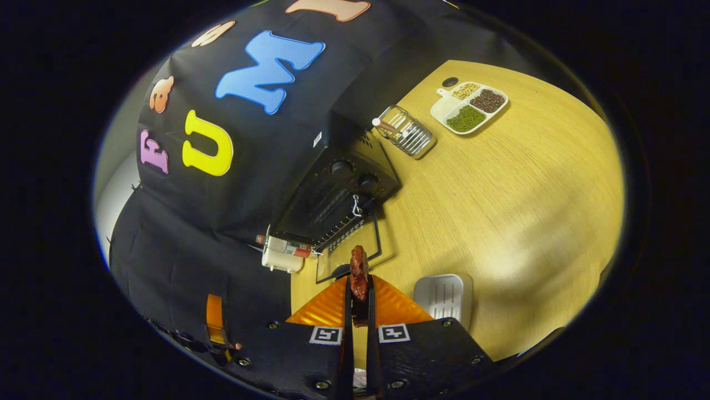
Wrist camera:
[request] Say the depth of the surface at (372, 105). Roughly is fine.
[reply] Approximately 50 centimetres.
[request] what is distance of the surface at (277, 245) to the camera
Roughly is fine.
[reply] Depth: 50 centimetres.
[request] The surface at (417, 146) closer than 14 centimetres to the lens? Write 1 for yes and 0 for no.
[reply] 0
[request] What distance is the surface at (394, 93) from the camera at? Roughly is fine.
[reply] Maybe 47 centimetres.
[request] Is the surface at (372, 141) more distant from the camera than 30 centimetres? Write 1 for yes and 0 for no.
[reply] 1
